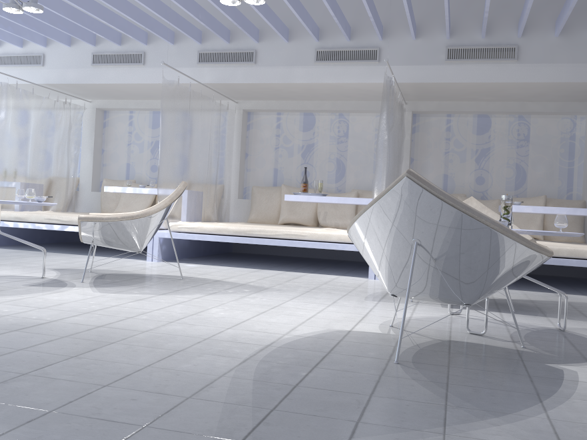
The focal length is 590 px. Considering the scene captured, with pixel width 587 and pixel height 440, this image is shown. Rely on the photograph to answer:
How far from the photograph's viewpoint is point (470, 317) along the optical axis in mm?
3455

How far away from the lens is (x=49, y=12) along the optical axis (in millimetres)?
6399

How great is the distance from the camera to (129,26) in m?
6.65

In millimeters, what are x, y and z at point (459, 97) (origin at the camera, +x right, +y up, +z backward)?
(1925, 1422, -6794)

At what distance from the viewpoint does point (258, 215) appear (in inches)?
296

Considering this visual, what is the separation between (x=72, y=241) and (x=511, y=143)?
5847mm

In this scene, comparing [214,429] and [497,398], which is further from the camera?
[497,398]

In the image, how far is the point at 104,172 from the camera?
28.0 ft

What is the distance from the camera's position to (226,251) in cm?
757

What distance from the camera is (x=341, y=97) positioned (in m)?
7.19

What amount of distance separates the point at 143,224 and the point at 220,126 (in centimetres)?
335

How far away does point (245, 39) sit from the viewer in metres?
6.69

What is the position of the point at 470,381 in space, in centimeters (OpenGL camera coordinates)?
(62, -57, -207)

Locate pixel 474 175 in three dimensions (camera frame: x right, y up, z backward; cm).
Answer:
(221, 54, -716)

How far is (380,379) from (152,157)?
6849 millimetres

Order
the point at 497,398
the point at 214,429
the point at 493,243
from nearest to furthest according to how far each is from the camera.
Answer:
the point at 214,429
the point at 497,398
the point at 493,243

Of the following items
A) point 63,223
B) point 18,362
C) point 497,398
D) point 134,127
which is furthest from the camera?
point 134,127

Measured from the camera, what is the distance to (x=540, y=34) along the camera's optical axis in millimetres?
5845

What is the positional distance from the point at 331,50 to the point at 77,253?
3507 mm

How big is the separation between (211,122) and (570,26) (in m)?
4.01

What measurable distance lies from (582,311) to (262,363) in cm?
271

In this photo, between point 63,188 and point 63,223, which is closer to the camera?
point 63,223
